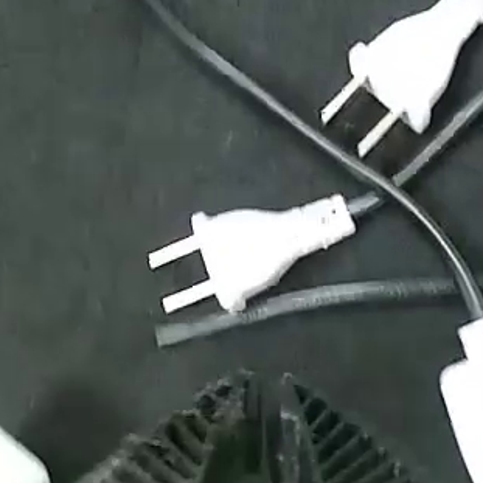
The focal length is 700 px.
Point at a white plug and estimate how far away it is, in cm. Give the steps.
Location: (404, 66)
Edge pixels: (378, 36), (450, 75)
Size in pixels = sqrt((450 - 378)^2 + (75 - 36)^2) = 82 px
Real size: about 2.0 cm
Depth = focal length * real size / size in pixels = 700 * 2.0 / 82 = 17.1 cm
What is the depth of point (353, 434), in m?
0.118
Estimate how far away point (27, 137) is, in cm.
20.1
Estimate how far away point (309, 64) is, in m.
0.182
